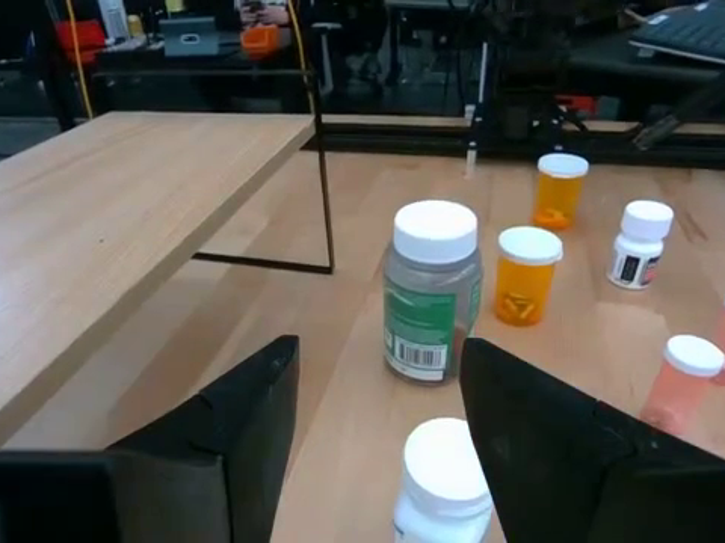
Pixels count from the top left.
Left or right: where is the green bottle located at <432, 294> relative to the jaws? Right.
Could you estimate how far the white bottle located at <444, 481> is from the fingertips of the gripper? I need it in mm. 110 millimeters.
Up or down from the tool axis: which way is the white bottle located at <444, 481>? Down.
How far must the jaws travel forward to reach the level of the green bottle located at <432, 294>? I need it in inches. 7.3 inches.
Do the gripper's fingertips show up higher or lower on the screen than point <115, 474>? Higher.
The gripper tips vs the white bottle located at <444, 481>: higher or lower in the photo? Higher.
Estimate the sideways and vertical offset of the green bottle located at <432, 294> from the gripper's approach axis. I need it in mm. Right: 48 millimeters; down: 57 millimeters.
